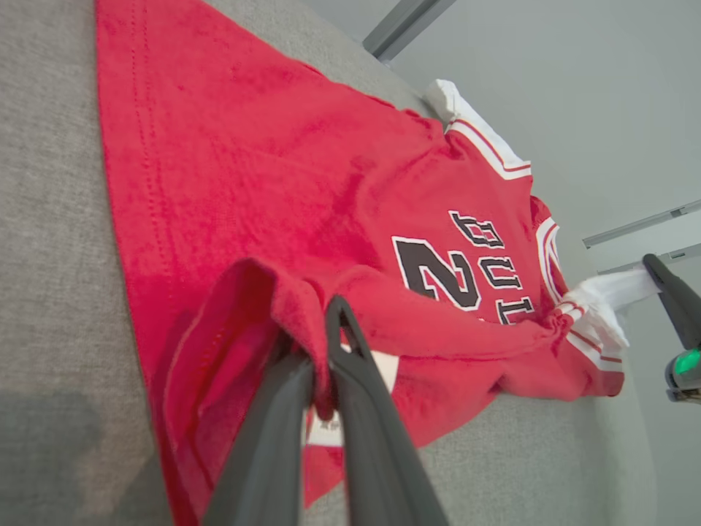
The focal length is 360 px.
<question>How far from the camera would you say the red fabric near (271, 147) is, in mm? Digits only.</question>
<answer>170</answer>
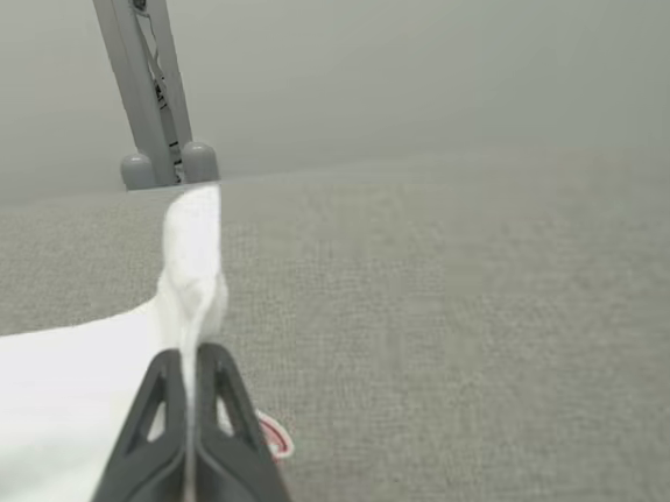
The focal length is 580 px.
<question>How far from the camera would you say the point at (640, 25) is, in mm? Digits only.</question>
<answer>616</answer>
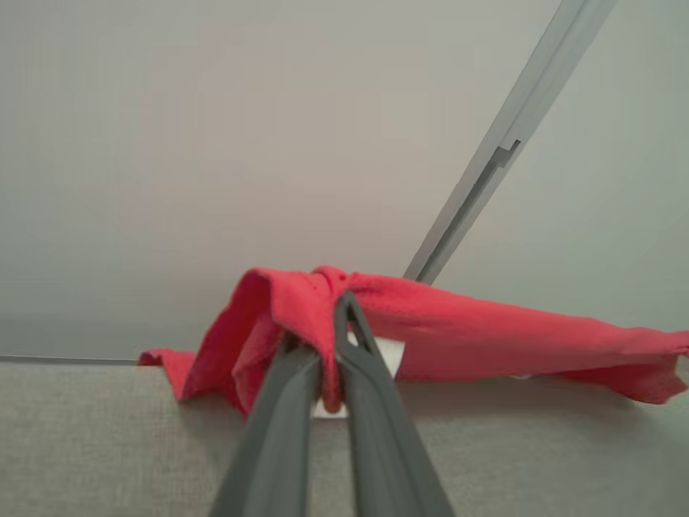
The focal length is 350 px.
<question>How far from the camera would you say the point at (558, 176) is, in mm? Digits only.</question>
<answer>521</answer>
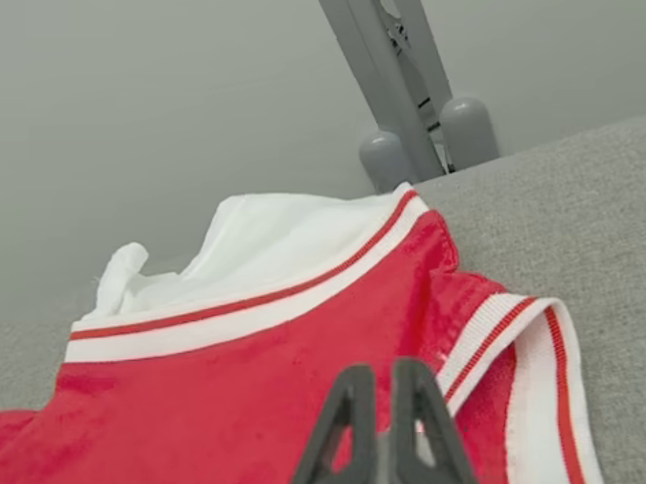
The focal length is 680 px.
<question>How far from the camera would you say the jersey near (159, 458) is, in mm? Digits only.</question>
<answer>205</answer>
